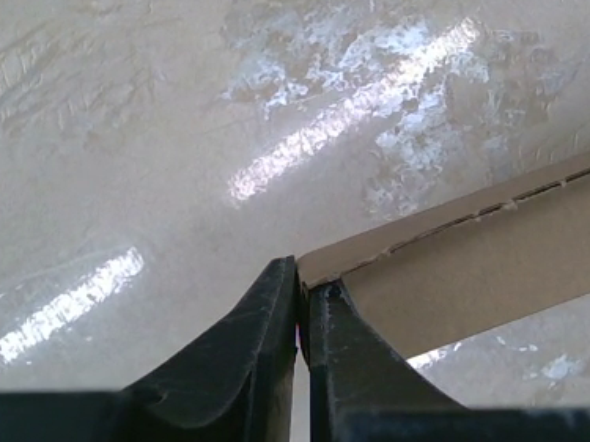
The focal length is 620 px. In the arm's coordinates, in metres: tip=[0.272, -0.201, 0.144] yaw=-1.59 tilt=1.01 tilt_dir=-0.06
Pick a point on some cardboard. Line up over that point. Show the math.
Cardboard: pixel (502, 254)
Where the gripper would land: (296, 274)
Offset right in the image: about 0.050 m
Offset up in the image: about 0.005 m
Image right, in the arm's axes = (cos(yaw), sin(yaw)) = (cos(-1.59), sin(-1.59)) = (-0.019, -1.000)
Image up, in the arm's axes = (-sin(yaw), cos(yaw)) = (1.000, -0.019)
Move = offset right * image right + offset up * image up = 0.050 * (-0.019, -1.000) + 0.005 * (1.000, -0.019) = (0.004, -0.050) m
Goal = tip + move = (0.272, -0.201) + (0.004, -0.050) = (0.276, -0.251) m
Distance to move = sqrt(0.004^2 + (-0.050)^2) = 0.050 m
Lined up before moving (within 0.02 m)? 0.050 >= 0.02, so no
